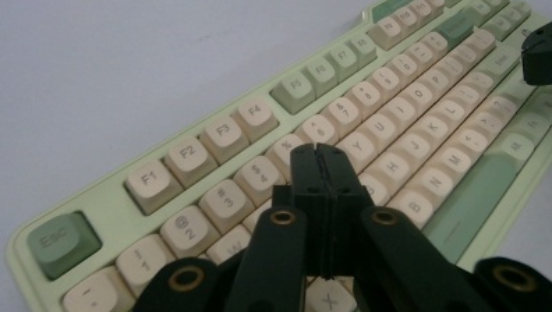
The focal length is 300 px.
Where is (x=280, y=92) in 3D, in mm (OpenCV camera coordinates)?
(3, -34, 161)

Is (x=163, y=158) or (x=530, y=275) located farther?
(x=163, y=158)

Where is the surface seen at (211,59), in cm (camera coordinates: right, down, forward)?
(-4.8, -7.2, 22.3)

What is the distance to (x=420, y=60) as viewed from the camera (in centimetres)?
18.4

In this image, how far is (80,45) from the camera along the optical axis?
0.223m

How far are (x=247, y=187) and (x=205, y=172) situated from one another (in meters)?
0.021

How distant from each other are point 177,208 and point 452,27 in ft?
0.696

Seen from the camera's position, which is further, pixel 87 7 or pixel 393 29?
pixel 87 7

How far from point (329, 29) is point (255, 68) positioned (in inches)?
3.09

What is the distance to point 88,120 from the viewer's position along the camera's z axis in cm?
18.8

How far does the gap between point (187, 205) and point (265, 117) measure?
5.5cm

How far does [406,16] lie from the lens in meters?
0.202

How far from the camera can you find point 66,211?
125 mm

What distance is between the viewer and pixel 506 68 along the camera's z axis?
0.190m

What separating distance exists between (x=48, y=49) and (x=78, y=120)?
0.076 m

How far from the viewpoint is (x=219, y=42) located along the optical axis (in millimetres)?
234

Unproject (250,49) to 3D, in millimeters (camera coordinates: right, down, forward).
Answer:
(-20, -82, 232)

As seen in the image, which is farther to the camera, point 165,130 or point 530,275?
point 165,130

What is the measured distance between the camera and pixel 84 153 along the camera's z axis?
6.90 inches

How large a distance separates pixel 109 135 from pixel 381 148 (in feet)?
0.514

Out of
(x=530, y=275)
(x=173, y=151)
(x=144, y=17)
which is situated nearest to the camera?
(x=530, y=275)

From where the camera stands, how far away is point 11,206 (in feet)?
0.514

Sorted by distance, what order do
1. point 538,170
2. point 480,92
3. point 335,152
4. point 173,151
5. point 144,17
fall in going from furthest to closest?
point 144,17 > point 480,92 > point 538,170 > point 173,151 > point 335,152
